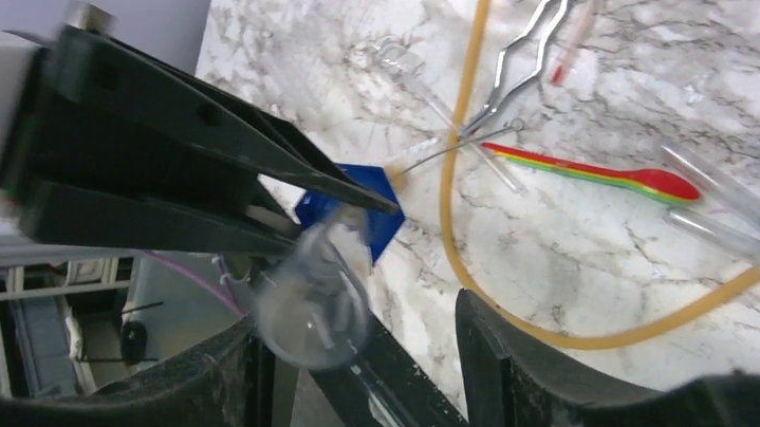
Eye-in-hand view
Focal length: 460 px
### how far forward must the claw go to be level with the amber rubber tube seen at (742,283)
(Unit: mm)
53 millimeters

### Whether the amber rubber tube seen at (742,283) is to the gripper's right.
yes

